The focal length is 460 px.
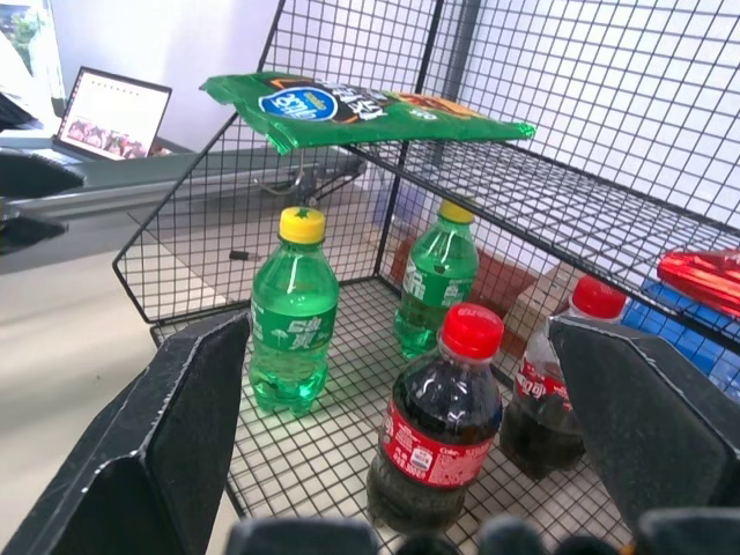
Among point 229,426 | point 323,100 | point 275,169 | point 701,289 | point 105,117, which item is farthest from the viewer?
point 105,117

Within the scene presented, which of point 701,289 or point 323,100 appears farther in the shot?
point 323,100

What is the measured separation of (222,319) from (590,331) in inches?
2.78

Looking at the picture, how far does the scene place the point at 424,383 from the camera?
24.4 cm

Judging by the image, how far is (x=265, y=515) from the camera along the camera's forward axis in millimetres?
286

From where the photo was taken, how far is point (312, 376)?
33.9cm

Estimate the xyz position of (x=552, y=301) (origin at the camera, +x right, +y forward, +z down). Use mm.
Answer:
(185, 454, 24)

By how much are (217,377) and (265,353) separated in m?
0.252

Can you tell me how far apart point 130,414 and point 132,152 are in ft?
3.834

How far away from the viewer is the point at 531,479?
342 millimetres

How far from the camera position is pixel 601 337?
81mm

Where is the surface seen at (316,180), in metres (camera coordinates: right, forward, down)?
(-0.078, 0.712, -0.151)

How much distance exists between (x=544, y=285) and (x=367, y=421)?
24.5 centimetres

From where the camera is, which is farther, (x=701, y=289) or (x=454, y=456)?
(x=454, y=456)

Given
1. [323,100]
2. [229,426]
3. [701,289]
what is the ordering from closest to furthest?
[229,426], [701,289], [323,100]

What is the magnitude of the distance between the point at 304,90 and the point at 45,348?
29.6 cm

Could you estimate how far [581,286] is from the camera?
290mm

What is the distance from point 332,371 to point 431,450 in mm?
180

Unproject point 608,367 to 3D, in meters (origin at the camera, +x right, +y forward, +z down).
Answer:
(0.043, 0.080, 0.016)

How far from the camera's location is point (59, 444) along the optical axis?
0.302 meters

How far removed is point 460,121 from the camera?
0.327 m

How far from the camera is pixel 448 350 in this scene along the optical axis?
235 millimetres

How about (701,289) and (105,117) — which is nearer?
(701,289)
